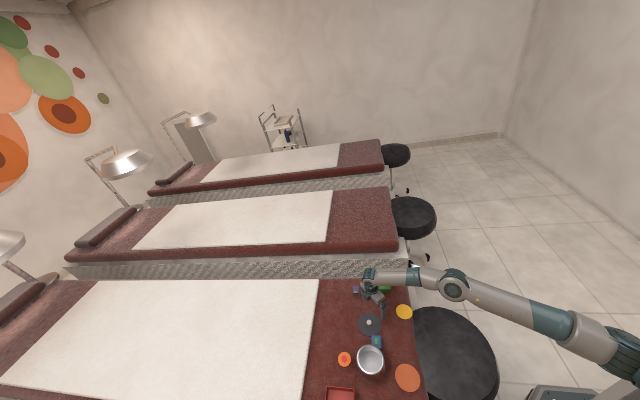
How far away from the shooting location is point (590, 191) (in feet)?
7.766

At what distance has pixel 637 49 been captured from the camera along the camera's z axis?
185.9 cm

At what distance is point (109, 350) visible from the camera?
4.399ft

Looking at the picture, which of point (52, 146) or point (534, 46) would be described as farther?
point (52, 146)

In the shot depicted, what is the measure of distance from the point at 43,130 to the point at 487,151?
6.414 m

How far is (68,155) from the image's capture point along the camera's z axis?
11.150ft

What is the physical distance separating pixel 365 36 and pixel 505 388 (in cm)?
397.5

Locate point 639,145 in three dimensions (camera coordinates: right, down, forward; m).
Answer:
(2.647, -0.452, 1.903)

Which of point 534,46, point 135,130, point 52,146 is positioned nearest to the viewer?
point 534,46

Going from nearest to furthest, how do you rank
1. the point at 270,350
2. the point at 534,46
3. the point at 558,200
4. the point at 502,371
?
the point at 270,350 → the point at 502,371 → the point at 558,200 → the point at 534,46

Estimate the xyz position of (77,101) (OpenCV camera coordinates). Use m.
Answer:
(-3.731, -1.515, 3.534)

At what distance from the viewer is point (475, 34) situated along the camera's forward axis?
10.157 feet

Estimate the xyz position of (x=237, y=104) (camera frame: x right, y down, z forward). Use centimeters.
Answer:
(-147.0, -170.1, 409.3)

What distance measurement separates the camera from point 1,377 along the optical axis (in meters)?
1.343

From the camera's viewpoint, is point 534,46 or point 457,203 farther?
point 534,46

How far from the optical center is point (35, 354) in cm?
142.1

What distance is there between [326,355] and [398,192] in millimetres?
2294

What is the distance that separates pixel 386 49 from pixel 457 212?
8.193 feet

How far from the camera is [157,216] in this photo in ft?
8.411

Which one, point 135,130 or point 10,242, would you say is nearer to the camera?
point 10,242

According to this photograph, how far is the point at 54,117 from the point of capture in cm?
325.8

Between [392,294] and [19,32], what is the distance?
5358 millimetres

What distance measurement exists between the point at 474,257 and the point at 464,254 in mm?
81
